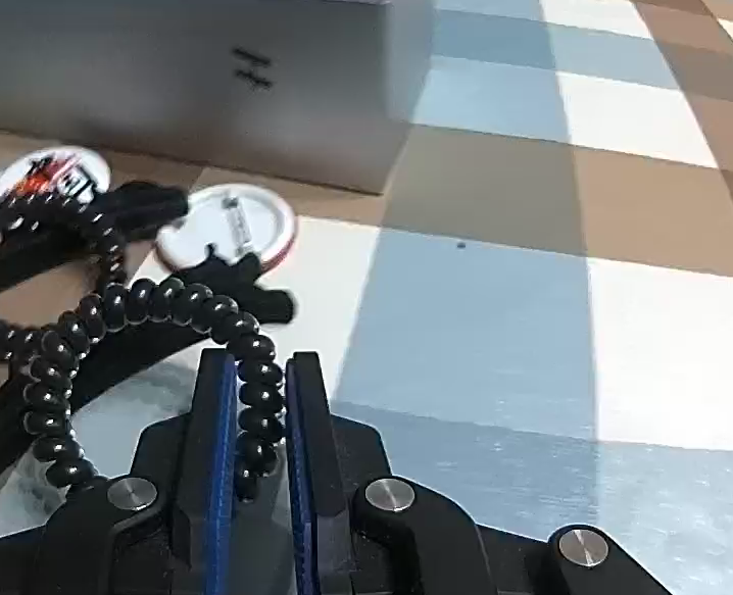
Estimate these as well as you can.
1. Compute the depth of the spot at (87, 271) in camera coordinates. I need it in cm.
17.0 centimetres
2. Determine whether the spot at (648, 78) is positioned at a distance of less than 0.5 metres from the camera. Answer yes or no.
Yes
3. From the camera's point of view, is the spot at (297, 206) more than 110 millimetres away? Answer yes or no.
Yes
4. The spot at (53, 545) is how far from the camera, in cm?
6.7 centimetres
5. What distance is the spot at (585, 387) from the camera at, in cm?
15.0 centimetres
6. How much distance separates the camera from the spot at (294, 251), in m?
0.181 metres
